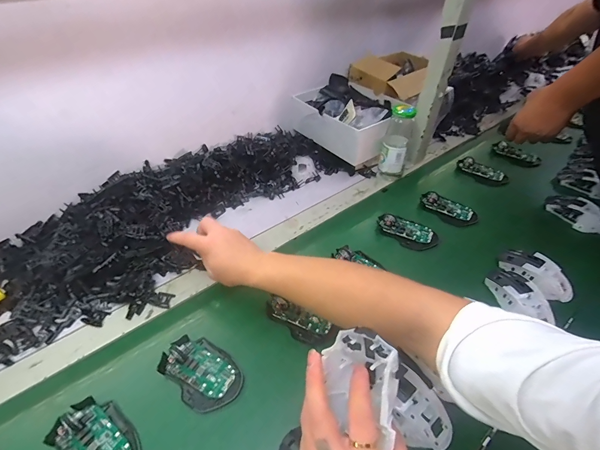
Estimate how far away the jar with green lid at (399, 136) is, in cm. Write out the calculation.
Endpoints: (404, 104), (388, 176)
Actual span: about 17.0 cm
Apparent span = sqrt((404 - 388)^2 + (176 - 104)^2) = 74 px
Focal length: about 310 px
Depth = focal length * actual span / apparent span = 310 * 17.0 / 74 = 71.2 cm
